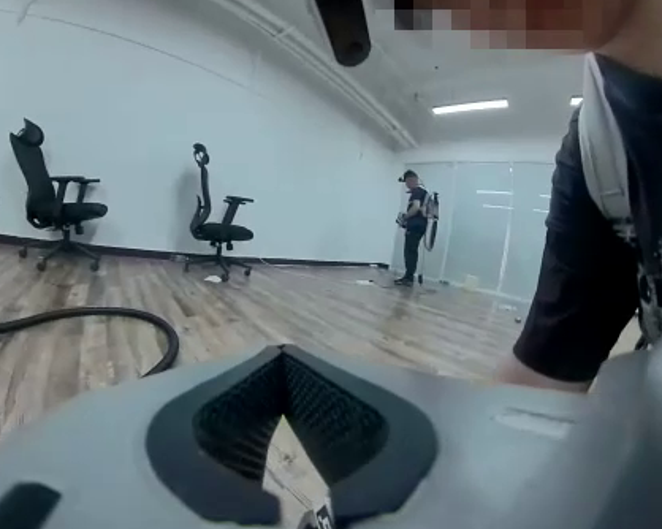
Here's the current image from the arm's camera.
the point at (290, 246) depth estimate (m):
3.30
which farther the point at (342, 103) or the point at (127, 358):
point at (342, 103)
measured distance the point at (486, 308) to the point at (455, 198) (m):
2.48
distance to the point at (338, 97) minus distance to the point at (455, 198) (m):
-1.01
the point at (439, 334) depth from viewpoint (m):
1.67
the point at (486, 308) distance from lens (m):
2.84
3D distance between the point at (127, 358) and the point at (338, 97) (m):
4.33
